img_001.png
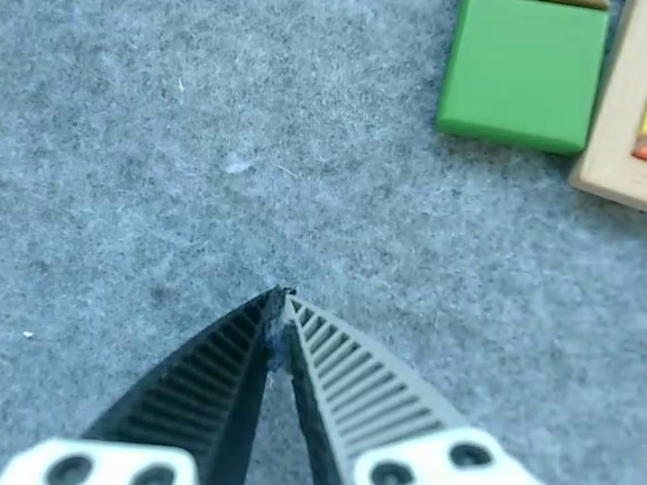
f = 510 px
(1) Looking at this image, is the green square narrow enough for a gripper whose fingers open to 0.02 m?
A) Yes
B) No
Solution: B
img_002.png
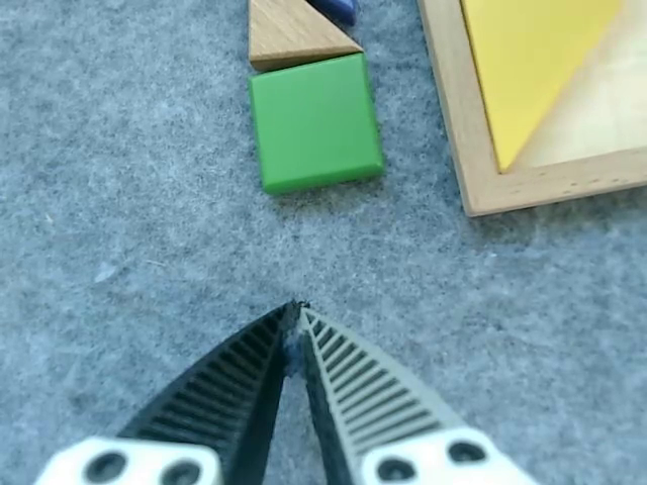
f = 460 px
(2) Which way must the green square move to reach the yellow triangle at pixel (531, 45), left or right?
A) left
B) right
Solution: B
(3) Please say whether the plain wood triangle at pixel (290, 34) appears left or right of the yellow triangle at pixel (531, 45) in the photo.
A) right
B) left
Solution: B
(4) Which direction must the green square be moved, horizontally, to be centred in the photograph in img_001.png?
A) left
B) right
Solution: A
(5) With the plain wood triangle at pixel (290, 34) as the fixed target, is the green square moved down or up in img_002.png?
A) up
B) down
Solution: A
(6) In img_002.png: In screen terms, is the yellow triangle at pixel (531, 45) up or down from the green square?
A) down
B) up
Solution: B
